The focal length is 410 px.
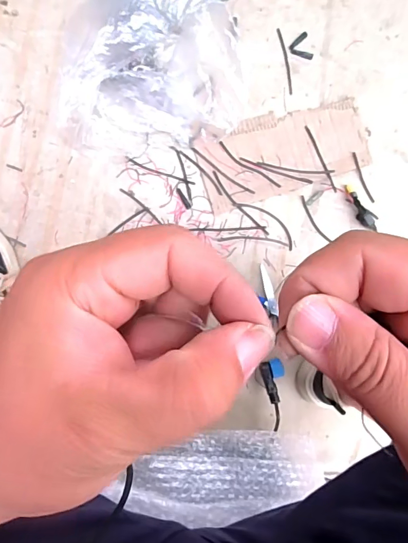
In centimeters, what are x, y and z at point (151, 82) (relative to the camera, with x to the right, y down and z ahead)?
(-8.0, -28.9, 62.5)

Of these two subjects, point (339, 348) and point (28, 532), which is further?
point (28, 532)

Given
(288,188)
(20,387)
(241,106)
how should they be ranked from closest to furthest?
(20,387), (241,106), (288,188)

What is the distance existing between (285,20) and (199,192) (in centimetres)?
33.9

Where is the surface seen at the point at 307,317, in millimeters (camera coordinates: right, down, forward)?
(31, 14, 124)

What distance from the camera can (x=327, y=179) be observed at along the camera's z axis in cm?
71.0

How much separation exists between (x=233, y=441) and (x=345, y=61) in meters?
0.658

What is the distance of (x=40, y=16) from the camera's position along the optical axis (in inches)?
25.72

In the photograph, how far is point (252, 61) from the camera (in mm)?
705

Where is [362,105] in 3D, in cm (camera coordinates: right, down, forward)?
(28.2, -29.4, 72.6)

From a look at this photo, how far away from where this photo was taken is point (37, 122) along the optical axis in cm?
66.9

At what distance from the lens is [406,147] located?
73.7 cm

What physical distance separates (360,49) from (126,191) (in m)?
0.488

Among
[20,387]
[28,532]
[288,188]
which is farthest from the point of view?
[288,188]

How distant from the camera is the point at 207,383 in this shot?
11.2 cm

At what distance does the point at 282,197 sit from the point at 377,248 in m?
0.597

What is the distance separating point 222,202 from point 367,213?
0.250 m

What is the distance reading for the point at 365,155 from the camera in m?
0.722

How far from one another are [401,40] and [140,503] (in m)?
0.845

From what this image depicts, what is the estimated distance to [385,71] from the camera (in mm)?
732

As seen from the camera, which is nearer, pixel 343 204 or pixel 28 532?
pixel 28 532

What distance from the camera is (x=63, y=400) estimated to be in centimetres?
11.3

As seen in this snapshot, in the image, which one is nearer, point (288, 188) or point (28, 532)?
point (28, 532)
